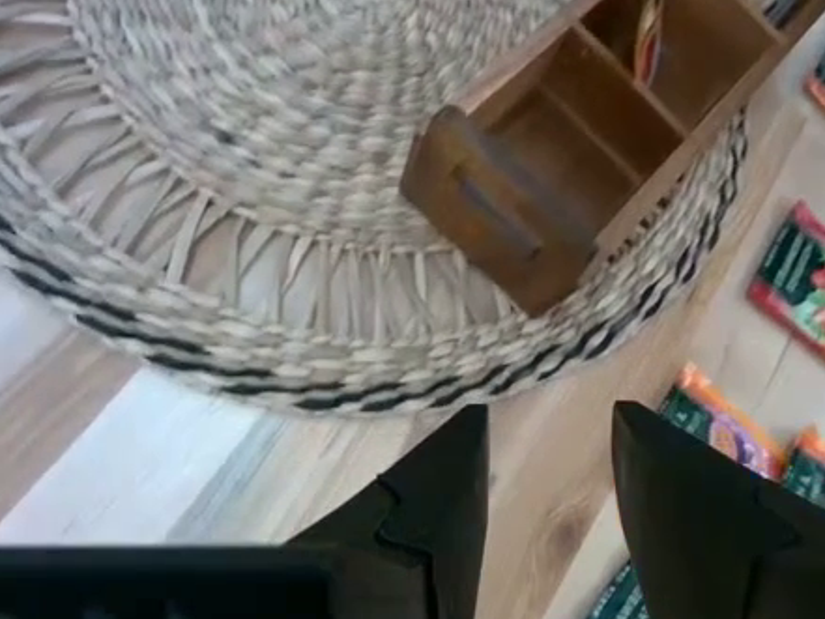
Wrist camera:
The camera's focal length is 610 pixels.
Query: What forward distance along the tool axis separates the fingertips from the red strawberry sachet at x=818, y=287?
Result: 19.5 centimetres
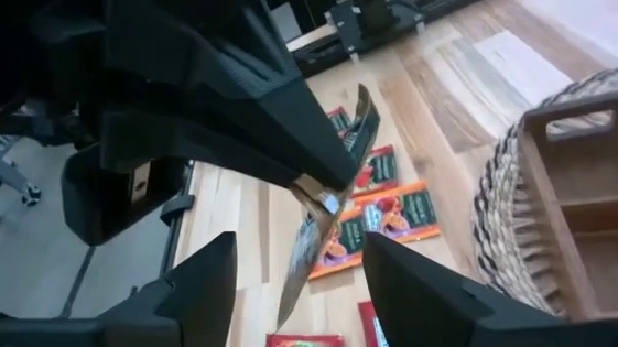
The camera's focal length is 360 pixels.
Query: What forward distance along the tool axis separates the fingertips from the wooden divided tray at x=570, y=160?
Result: 18.1 centimetres
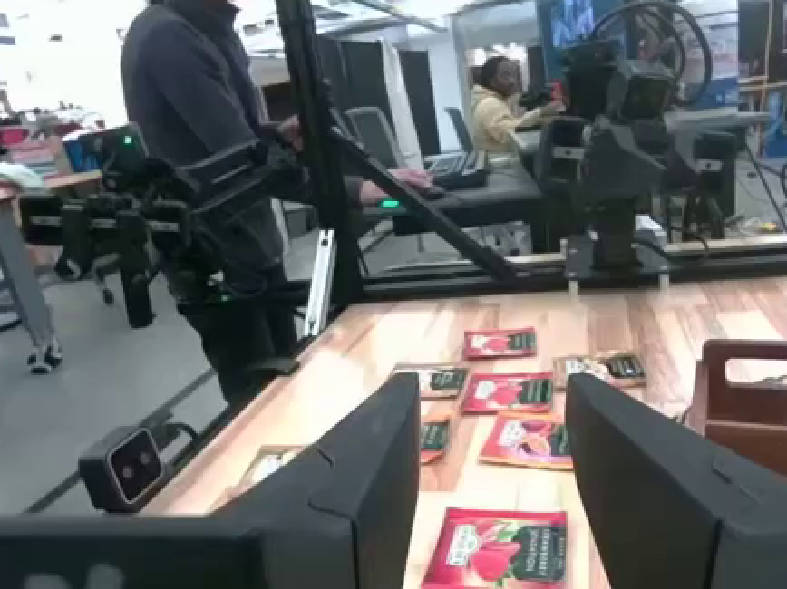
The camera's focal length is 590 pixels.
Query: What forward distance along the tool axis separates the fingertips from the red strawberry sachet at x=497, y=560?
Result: 15.8 centimetres
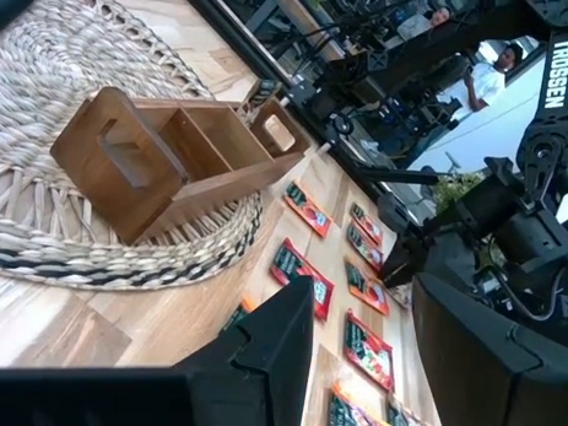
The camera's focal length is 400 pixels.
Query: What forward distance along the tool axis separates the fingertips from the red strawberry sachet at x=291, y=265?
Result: 26.0 centimetres
